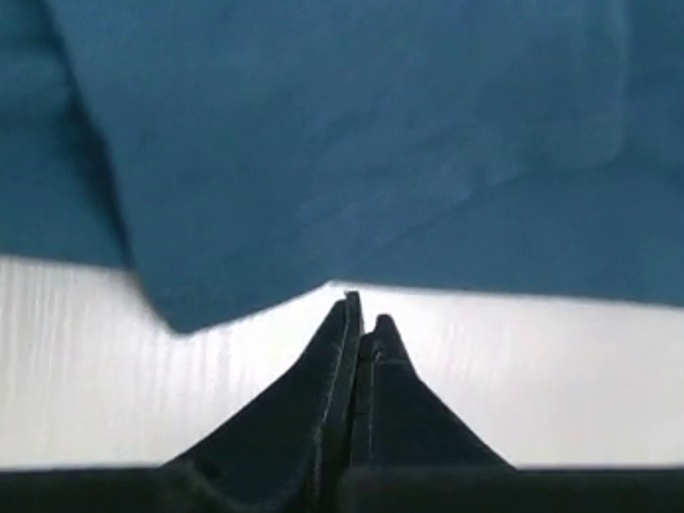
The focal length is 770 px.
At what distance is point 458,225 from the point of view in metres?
0.263

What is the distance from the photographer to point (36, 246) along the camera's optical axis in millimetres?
204

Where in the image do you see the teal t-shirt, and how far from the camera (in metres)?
(354,6), 0.225 metres

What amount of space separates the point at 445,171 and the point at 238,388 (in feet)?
0.315

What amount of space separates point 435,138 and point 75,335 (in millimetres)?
123

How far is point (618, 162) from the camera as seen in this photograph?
0.293 meters

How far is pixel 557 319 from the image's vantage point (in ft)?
0.991

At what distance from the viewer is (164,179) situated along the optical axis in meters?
0.213

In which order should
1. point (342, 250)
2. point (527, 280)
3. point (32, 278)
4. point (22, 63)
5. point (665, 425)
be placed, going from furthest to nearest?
point (665, 425) → point (527, 280) → point (342, 250) → point (32, 278) → point (22, 63)

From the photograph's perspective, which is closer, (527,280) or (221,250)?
(221,250)

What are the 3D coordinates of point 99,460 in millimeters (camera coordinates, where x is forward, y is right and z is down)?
(230, -70, 59)

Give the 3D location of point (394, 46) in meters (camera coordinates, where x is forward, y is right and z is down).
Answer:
(0.233, 0.016, -0.064)

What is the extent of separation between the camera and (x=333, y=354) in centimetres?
11.9

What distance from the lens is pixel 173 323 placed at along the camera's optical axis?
22.7 cm

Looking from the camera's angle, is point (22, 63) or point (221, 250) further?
point (221, 250)

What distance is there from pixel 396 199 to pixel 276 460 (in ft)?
0.568

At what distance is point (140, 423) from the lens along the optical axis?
0.765 feet
